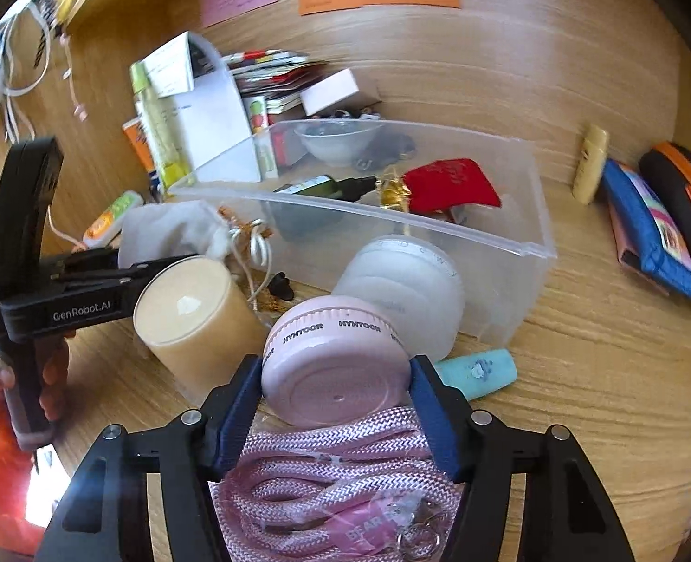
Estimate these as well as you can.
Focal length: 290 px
1. Quick one: depth of the pink round jar @ (334, 376)? Tell me briefly.
The pink round jar @ (334, 376) is at a depth of 98 millimetres.
2. Quick one: depth of pixel (498, 439)? Tell me briefly.
Pixel (498, 439) is at a depth of 62 millimetres.
3. Quick one: depth of pixel (332, 272)? Tell me briefly.
Pixel (332, 272) is at a depth of 176 millimetres.
4. Quick one: depth of pixel (563, 334)? Tell me briefly.
Pixel (563, 334) is at a depth of 150 millimetres.
